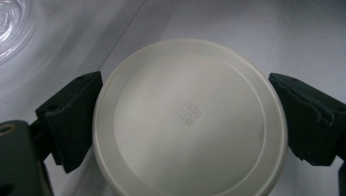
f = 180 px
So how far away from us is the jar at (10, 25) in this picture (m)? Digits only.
0.115
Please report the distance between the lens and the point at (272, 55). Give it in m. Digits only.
0.112
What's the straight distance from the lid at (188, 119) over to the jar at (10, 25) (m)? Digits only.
0.131
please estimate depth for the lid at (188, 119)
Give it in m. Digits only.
0.078
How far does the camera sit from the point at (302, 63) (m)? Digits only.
0.110
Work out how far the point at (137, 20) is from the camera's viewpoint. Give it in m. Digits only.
0.118
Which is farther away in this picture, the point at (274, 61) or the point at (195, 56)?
point at (274, 61)
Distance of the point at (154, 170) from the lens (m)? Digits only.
0.071
